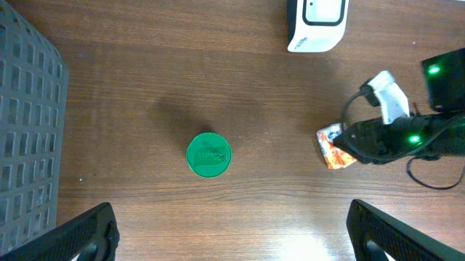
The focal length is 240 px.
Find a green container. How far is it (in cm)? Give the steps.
Location: (208, 153)
Edge pixels: (186, 155), (231, 155)
Span in the image = 231 - 186 = 45 px
Real span: about 6.5 cm
Distance from the camera = focal length * real span / span in the image = 240 * 6.5 / 45 = 34.7 cm
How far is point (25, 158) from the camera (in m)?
0.278
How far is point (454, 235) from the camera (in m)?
0.490
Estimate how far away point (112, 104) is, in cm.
40.2
